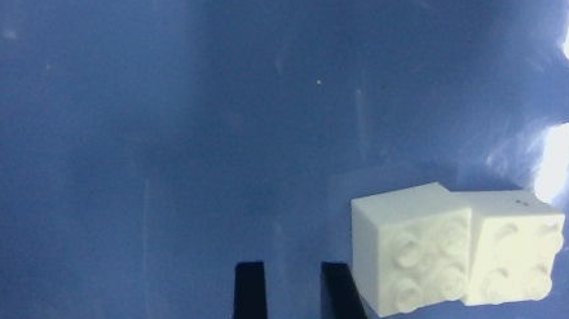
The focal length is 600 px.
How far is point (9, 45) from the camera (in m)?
0.154
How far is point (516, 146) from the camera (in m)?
0.208
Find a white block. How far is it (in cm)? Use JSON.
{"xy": [411, 233], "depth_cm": 17.9}
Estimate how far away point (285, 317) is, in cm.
20.0
